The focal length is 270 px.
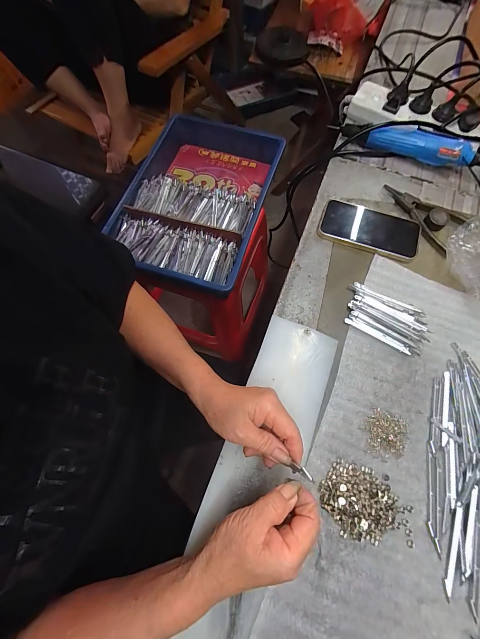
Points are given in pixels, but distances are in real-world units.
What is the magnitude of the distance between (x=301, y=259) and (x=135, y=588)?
409mm

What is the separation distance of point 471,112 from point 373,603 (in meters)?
0.663

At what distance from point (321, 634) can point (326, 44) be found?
3.471 feet

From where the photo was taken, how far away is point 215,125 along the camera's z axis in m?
0.623

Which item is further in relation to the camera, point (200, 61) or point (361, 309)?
point (200, 61)

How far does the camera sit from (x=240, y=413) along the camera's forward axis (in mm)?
255

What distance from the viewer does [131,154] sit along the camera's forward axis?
2.802 feet

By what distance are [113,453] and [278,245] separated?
101.1 centimetres

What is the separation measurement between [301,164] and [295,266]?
0.816 m

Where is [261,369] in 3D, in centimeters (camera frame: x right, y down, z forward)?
(2.7, 6.3, 33.8)

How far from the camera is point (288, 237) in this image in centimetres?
109.3

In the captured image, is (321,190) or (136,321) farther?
(321,190)

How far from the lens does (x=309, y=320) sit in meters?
0.372

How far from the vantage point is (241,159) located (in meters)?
0.673

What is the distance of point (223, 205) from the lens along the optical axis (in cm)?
55.2

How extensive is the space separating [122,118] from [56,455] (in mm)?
946

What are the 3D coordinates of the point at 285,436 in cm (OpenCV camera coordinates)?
(4.3, 11.1, 25.8)

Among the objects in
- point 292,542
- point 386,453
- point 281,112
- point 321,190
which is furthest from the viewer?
point 281,112

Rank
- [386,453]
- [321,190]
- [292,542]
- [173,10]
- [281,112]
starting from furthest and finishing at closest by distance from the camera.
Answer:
1. [281,112]
2. [173,10]
3. [321,190]
4. [386,453]
5. [292,542]

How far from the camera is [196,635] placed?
0.846 feet

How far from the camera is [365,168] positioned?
0.465 metres

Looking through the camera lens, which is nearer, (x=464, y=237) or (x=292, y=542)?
(x=292, y=542)

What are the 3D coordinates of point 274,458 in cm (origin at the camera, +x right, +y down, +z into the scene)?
(3.4, 13.6, 26.3)
